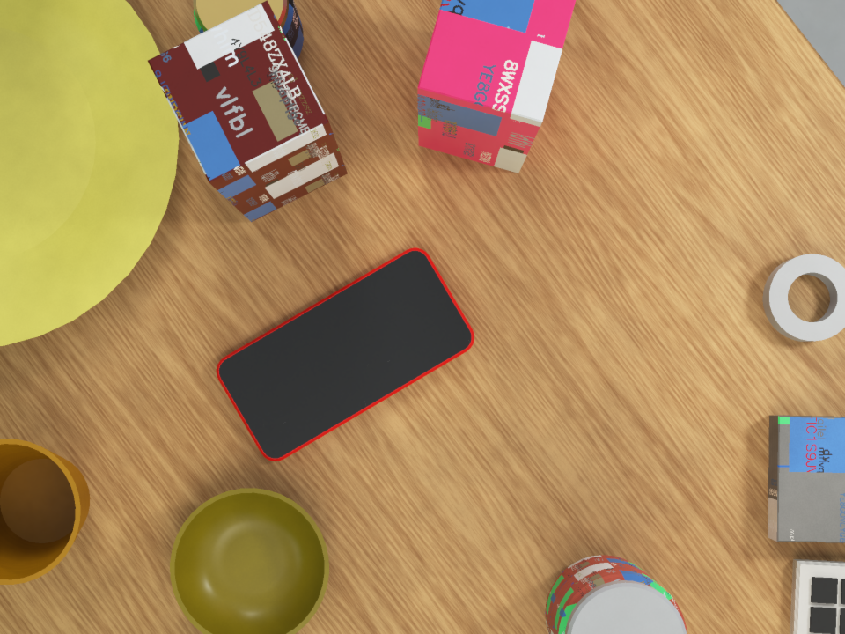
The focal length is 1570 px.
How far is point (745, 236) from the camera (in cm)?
102.4
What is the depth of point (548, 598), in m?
1.000
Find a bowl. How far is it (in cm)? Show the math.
Pixel: (249, 564)
Opposite edges: (171, 560), (328, 560)
Apparent size = 328 − 171 = 157 px
Physical size ≈ 9.9 cm
Depth = focal length × physical size / apparent size = 1570 × 9.9 / 157 = 99.0 cm
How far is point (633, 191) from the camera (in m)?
1.026
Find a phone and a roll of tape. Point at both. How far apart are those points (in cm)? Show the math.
Phone: at (345, 354), depth ≈ 101.3 cm
Roll of tape: at (782, 307), depth ≈ 100.3 cm
Offset in the image plane ≈ 28.1 cm
Depth offset = 101.3 − 100.3 = 1.0 cm
Distance = √(offset in the image plane² + depth offset²) = √(28.1² + 1.0²) = 28.1 cm
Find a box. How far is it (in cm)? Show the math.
Pixel: (250, 113)
Opposite edges: (190, 146), (309, 85)
Apparent size = √((309 − 190)² + (146 − 85)²) = 134 px
Physical size ≈ 7.0 cm
Depth = focal length × physical size / apparent size = 1570 × 7.0 / 134 = 82.0 cm
